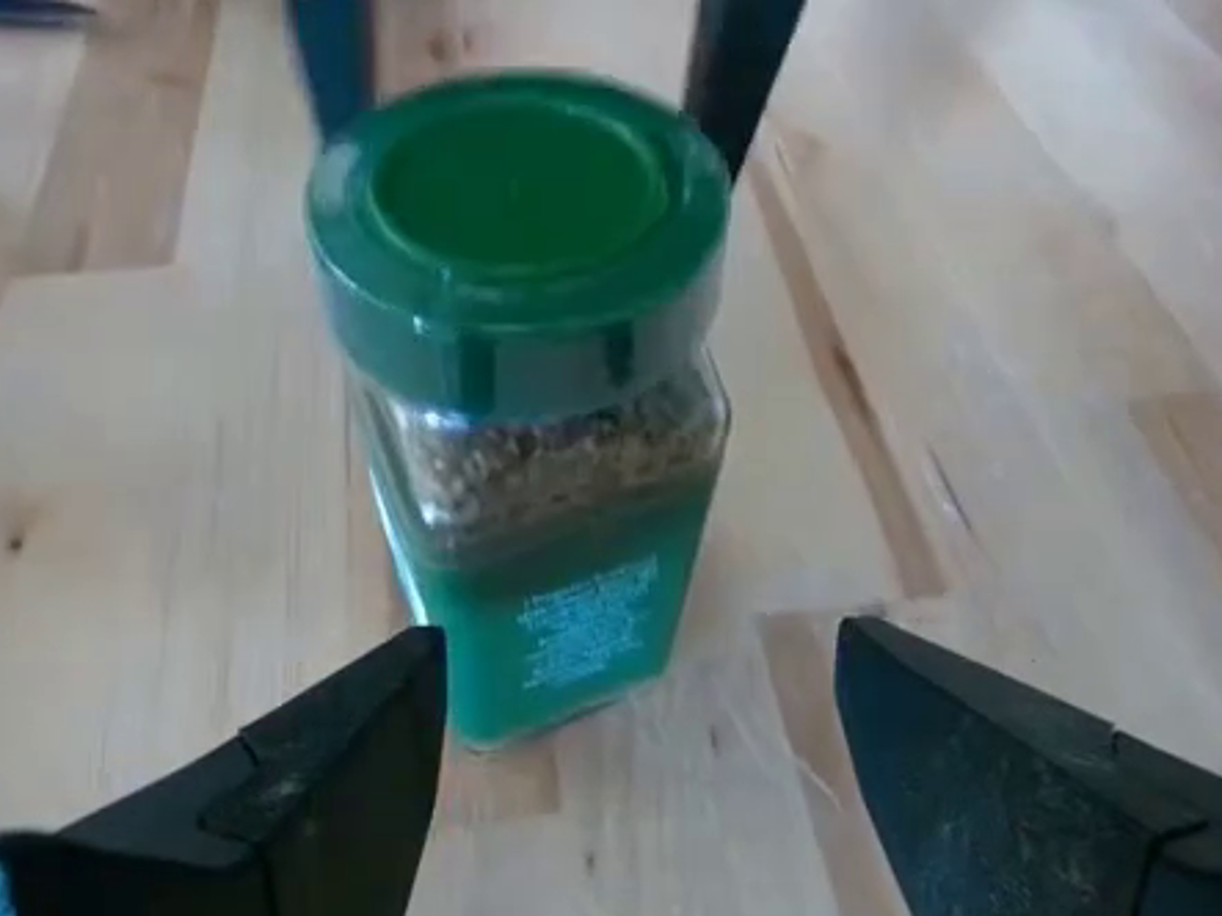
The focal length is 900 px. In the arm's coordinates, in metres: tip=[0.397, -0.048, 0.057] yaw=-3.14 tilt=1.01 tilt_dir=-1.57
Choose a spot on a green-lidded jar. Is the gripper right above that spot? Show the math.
Green-lidded jar: at (519, 197)
Where the gripper would land: (610, 829)
Error right in the image ≈ -0.013 m
Error up in the image ≈ 0.030 m
Image right, in the arm's axes = (cos(yaw), sin(yaw)) = (cos(-3.14), sin(-3.14)) = (-1.000, -0.002)
Image up, in the arm's axes = (-sin(yaw), cos(yaw)) = (0.002, -1.000)
Move = error right × image right + error up × image up = -0.013 × (-1.000, -0.002) + 0.030 × (0.002, -1.000) = (0.013, -0.030) m
Goal = tip + move = (0.397, -0.048) + (0.013, -0.030) = (0.410, -0.078) m
Length of the move = √(0.013² + (-0.030)²) = 0.033 m
Lined up (within 0.02 m)? 0.033 ≥ 0.02, so no
